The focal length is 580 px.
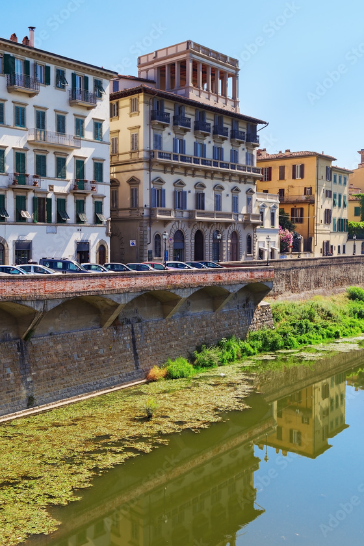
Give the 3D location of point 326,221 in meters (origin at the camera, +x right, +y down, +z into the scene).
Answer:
(16.65, -5.87, 66.54)

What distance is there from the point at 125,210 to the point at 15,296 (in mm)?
23189

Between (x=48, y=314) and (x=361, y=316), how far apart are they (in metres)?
31.4

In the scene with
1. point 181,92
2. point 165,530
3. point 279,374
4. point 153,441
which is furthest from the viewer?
point 181,92

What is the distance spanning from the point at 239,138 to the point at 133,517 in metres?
39.7

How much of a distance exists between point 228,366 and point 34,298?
13.4m

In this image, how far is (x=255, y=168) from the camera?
5436 cm

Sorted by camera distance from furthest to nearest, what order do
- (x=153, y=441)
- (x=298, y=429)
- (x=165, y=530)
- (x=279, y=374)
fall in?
(x=279, y=374) → (x=298, y=429) → (x=153, y=441) → (x=165, y=530)

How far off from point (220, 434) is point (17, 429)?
7.70 meters

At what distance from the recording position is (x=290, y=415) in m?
26.7

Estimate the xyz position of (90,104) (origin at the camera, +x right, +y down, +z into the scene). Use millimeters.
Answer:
(-6034, -11029, 38267)

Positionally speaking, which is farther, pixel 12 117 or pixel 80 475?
pixel 12 117

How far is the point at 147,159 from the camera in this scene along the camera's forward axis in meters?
43.3

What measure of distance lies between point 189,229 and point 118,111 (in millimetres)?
10746

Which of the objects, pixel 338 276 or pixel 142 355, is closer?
pixel 142 355

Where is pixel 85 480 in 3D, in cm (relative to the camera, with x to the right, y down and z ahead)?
(-300, 645, 1801)

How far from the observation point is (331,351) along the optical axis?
3721 cm

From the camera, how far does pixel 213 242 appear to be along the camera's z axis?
50144 millimetres

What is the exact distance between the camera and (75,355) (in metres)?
25.3

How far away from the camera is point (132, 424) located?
22.5m

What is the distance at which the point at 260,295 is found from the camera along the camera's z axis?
3782 cm

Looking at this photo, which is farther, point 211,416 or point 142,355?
point 142,355

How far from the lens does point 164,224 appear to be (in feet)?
148
